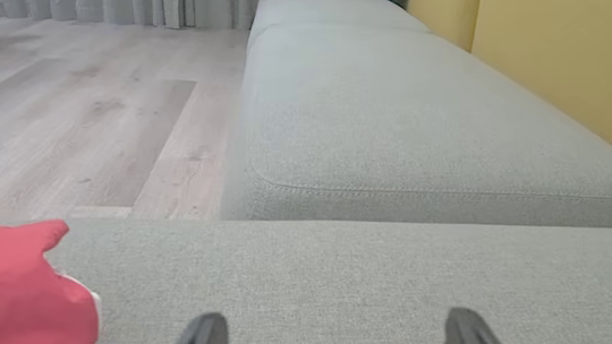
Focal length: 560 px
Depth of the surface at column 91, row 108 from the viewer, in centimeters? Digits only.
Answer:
204.3
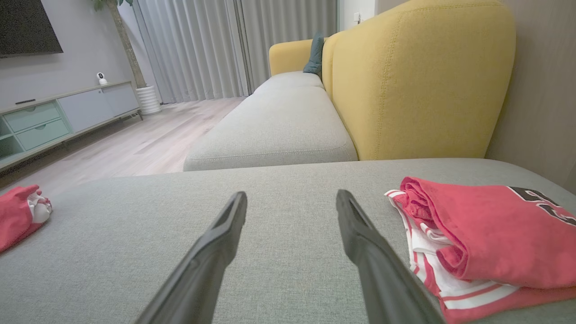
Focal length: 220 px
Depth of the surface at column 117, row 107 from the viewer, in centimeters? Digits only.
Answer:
251.4
